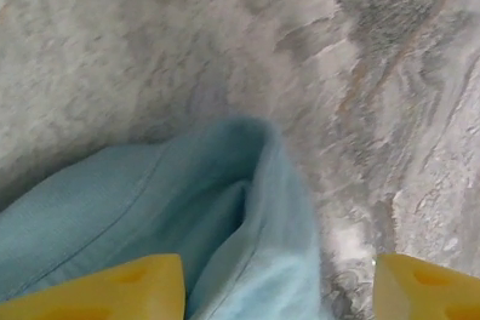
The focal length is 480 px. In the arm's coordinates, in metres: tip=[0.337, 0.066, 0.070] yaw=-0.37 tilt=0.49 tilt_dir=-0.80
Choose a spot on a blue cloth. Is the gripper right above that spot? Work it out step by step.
Blue cloth: pixel (215, 195)
Going straight down, the gripper lands at: (188, 115)
Gap right in the image ≈ 0.002 m
Gap up in the image ≈ -0.021 m
Image right, in the arm's axes = (cos(yaw), sin(yaw)) = (cos(-0.37), sin(-0.37)) = (0.932, -0.362)
Image up, in the arm's axes = (-sin(yaw), cos(yaw)) = (0.362, 0.932)
Move = gap right · image right + gap up · image up = 0.002 · (0.932, -0.362) + (-0.021) · (0.362, 0.932) = (-0.006, -0.020) m
New position = tip + move = (0.337, 0.066) + (-0.006, -0.020) = (0.331, 0.046) m
Distance to move = √((-0.006)² + (-0.020)²) = 0.021 m
Lined up (within 0.02 m)? 0.021 ≥ 0.02, so no
